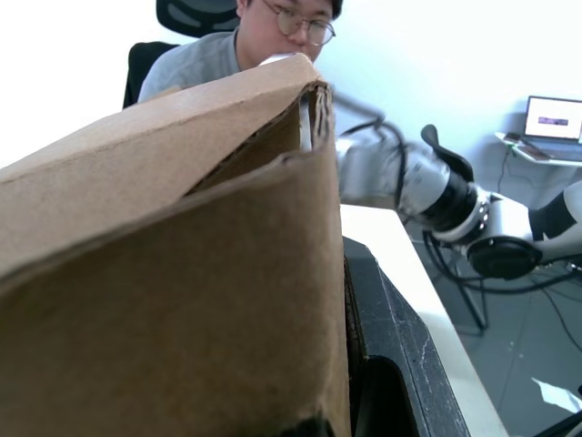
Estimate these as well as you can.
Say the depth of the small cardboard box near (x=183, y=301). No need to be exact. Spell it out.

Fifty-one millimetres.

The surface at (x=356, y=265) and the surface at (x=541, y=228): which of them is farther from the lens?

The surface at (x=541, y=228).

From where this photo was taken, how far away is the surface at (x=168, y=337)? No need to be exact. Spell it out.

Fifty-one millimetres.

Depth check: which is nearer the camera, the surface at (x=409, y=157) or the surface at (x=248, y=41)?

The surface at (x=409, y=157).

distance from camera to the surface at (x=433, y=202)? No need to be exact. Spell it out.

Three hundred forty-seven millimetres.

The surface at (x=523, y=245) is how far from the camera? No need to be exact. Spell it out.

Three hundred fifty-two millimetres.

Next, the distance between the surface at (x=248, y=41) and the small cardboard box near (x=183, y=301). No need to be exact. Spell it out.

Eight hundred thirty-seven millimetres.

need distance the surface at (x=433, y=202) to the surface at (x=409, y=157)
No need to be exact. Spell it out.

Fifty-one millimetres.

